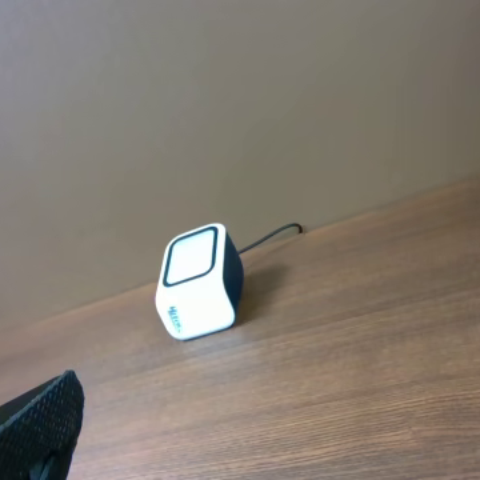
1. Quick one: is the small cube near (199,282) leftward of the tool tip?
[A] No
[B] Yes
[B]
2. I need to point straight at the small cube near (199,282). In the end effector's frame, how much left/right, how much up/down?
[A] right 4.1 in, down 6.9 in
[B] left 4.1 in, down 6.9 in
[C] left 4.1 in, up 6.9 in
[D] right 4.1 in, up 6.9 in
[B]
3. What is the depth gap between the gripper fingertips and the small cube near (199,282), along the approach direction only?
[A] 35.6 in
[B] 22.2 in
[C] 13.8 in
[C]
